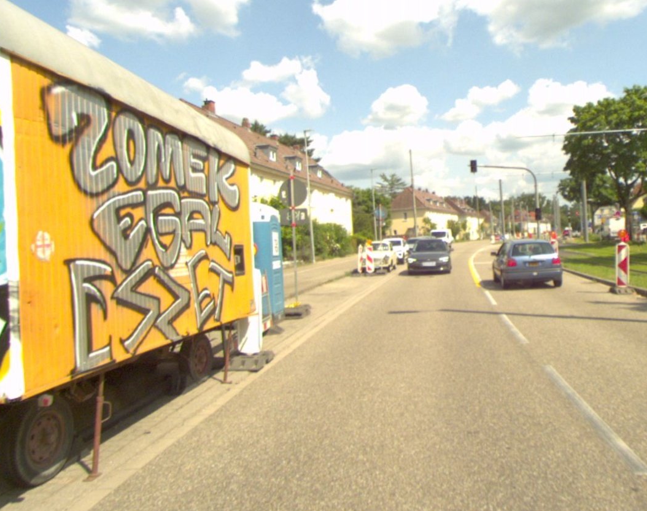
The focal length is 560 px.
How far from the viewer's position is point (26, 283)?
344 cm

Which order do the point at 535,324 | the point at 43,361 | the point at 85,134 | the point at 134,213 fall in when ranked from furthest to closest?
the point at 535,324 → the point at 134,213 → the point at 85,134 → the point at 43,361

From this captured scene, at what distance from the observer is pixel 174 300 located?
509 cm

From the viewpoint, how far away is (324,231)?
40462 millimetres

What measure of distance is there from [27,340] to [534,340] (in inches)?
283

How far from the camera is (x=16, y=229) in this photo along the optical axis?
11.1ft

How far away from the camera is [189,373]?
6286 mm

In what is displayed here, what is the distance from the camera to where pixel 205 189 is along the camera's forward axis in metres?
5.93

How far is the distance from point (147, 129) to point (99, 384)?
1.98 meters

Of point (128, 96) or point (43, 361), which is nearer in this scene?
point (43, 361)

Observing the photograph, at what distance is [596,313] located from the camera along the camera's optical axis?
35.5 feet

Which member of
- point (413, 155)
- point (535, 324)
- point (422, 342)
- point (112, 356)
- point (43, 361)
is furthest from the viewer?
point (413, 155)

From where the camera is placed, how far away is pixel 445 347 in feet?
27.7

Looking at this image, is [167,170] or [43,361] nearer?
[43,361]

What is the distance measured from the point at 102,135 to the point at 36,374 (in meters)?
1.65

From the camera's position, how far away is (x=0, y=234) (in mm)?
3282

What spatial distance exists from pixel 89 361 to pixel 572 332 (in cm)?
754

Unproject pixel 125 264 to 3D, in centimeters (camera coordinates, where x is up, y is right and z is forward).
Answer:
(-5, -138, 445)

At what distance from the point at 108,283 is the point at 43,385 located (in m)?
0.84

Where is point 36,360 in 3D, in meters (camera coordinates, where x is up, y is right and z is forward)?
(-0.58, -1.54, 3.50)

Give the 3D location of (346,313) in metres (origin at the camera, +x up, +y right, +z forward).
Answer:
(-1.31, 0.66, 12.88)

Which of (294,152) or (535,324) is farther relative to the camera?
(294,152)

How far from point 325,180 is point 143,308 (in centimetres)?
4696
